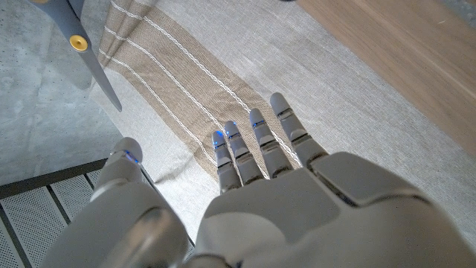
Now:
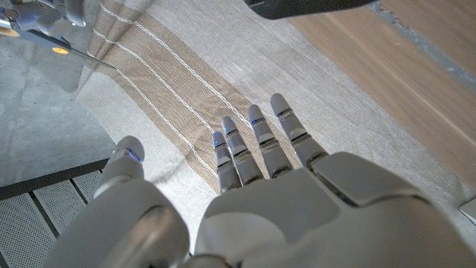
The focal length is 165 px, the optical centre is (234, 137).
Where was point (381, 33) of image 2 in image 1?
[421, 10]
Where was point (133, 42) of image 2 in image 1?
[143, 37]
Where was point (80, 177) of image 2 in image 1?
[93, 172]
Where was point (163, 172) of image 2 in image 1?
[172, 169]
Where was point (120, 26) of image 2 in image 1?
[129, 22]
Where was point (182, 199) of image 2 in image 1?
[190, 197]
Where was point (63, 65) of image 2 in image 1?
[76, 63]
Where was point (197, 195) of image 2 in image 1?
[205, 193]
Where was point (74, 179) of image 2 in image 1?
[88, 174]
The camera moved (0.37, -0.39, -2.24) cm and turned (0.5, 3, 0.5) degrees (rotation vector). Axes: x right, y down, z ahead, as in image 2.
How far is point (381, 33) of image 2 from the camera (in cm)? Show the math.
In image 1: (421, 10)
Lens distortion: small, but non-square pixels can throw off triangulation
Estimated depth ≈ 23.1 cm
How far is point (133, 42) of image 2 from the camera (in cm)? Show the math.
In image 1: (143, 37)
Lens distortion: small, but non-square pixels can throw off triangulation
Estimated depth ≈ 68.5 cm
